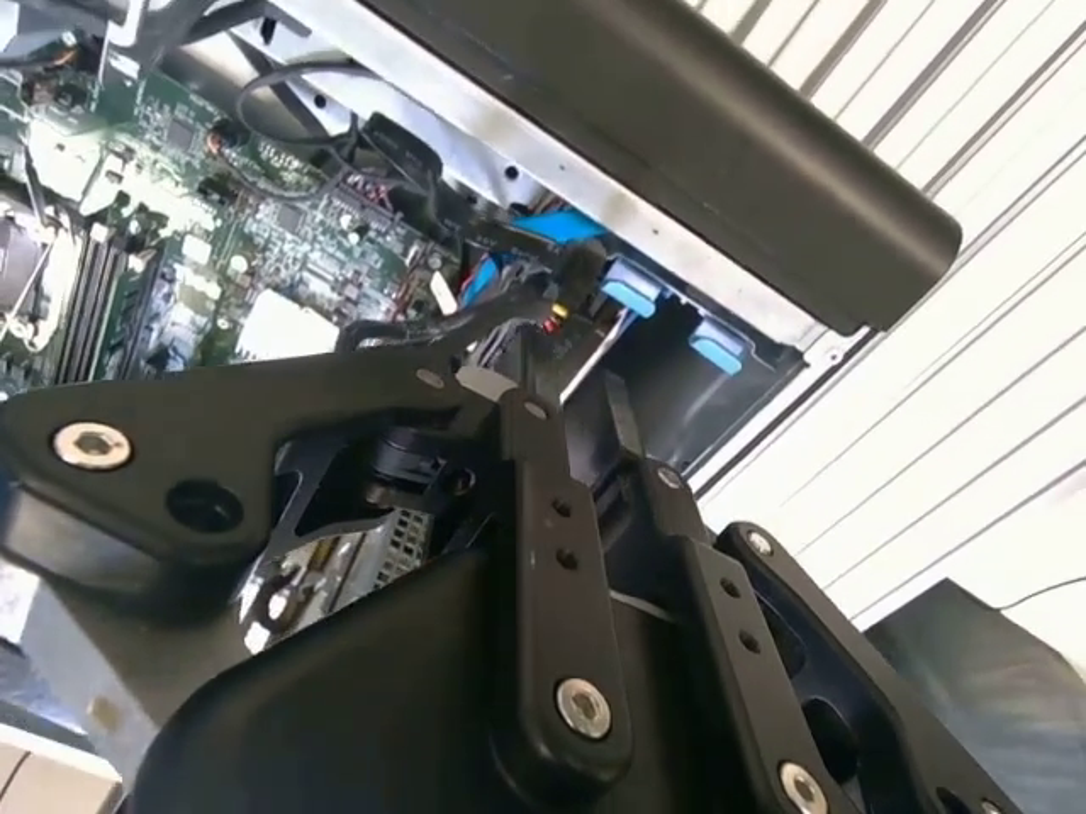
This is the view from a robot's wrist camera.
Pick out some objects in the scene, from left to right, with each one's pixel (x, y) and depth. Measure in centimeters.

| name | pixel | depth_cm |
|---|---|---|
| black plastic object | [496, 236] | 15.6 |
| black plastic object | [659, 99] | 15.3 |
| black plastic object | [684, 407] | 25.0 |

